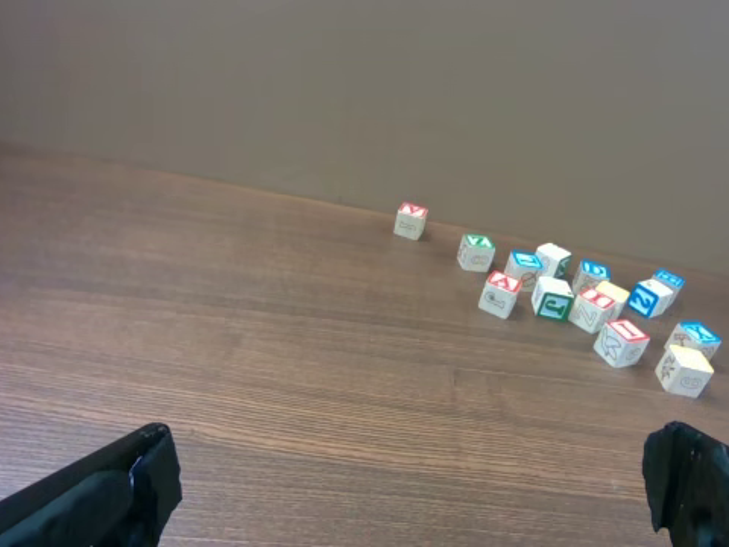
Measured left/right from the fingertips, the cubes @ [555, 298] sits 12.7 centimetres right.
Along where the gripper points, the separation between its tips and the cubes @ [555, 298] is 34.5 centimetres.
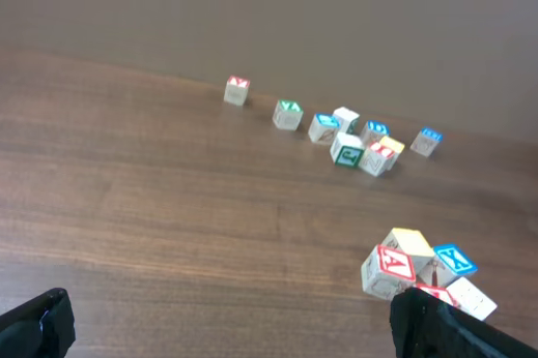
Measured left/right from the fingertips, the circle @ [424, 273] sits 16.2 centimetres right.
Along where the gripper points, the separation between its tips and the circle @ [424, 273] is 15.9 centimetres.
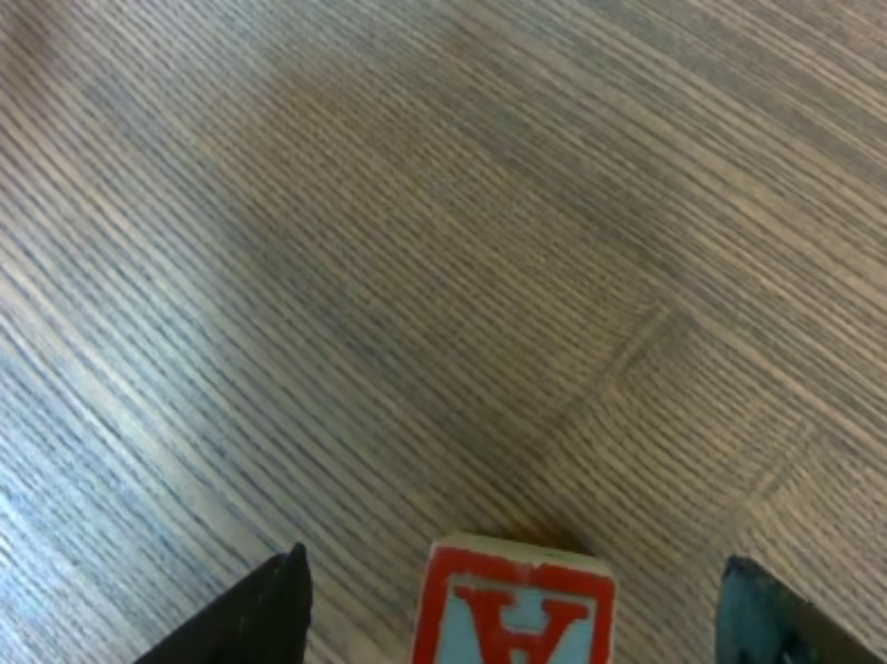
Along where the gripper points, the separation between its tips and the red-lettered block @ [516, 653] is 0.7 centimetres.
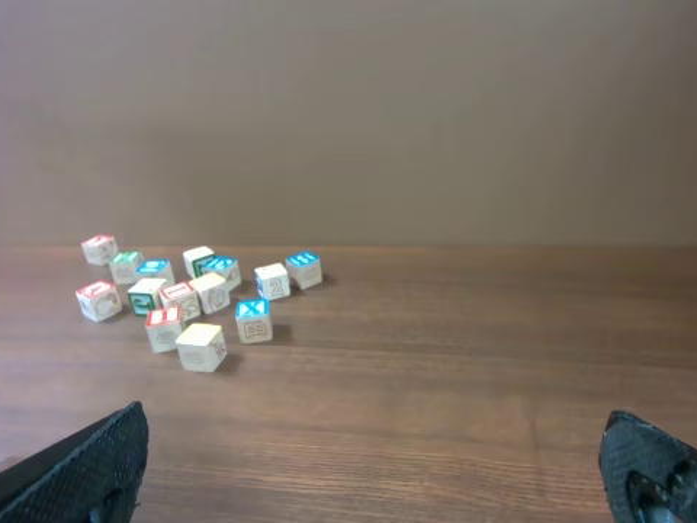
Along where the gripper points, the separation between its tips and the cubes is 25.9 centimetres.
